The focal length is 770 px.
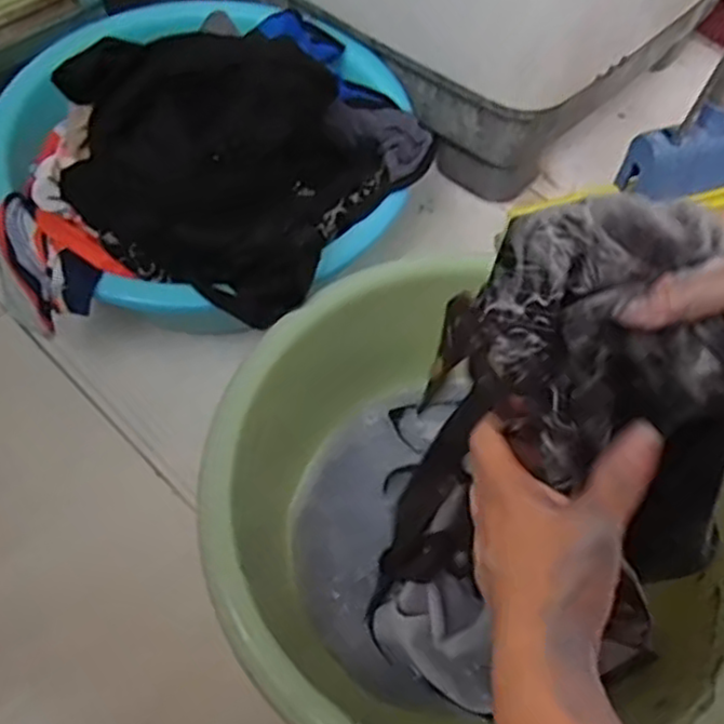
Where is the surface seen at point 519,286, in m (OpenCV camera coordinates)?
(0.076, -0.036, 0.368)

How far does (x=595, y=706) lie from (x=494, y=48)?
1.796ft

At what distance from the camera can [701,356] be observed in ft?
1.168

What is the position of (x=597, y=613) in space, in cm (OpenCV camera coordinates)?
(10.2, 10.9, 33.3)

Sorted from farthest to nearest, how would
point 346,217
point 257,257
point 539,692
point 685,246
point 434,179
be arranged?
point 434,179 > point 346,217 > point 257,257 > point 685,246 > point 539,692

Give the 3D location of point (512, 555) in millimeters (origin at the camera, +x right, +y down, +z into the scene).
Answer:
(70, 90, 354)

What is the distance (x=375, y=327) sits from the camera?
2.068 feet

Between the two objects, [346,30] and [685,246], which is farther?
[346,30]

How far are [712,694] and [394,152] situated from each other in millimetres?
470

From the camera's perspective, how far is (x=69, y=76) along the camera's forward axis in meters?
0.586

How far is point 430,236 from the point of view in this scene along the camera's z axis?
2.663 ft

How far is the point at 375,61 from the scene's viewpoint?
74.9 centimetres

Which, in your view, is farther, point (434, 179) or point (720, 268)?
point (434, 179)

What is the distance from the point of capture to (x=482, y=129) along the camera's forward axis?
74.1 cm

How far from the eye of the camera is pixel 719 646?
484mm

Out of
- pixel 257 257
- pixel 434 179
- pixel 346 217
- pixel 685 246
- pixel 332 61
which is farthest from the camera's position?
pixel 434 179

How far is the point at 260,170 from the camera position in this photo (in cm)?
55.8

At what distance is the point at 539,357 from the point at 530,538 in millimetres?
86

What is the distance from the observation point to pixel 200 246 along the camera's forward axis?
0.575 metres

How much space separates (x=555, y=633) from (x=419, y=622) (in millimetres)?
260

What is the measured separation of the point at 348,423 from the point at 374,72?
35.0 cm

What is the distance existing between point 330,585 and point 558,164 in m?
0.537

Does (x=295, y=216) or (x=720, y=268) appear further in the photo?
(x=295, y=216)
